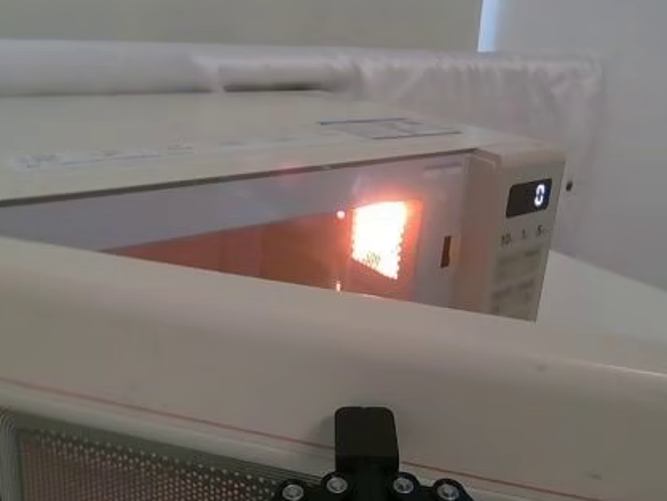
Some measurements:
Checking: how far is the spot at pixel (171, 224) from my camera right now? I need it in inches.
11.4 in
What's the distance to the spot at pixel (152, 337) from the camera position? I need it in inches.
7.1 in
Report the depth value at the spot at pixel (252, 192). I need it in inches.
12.5 in
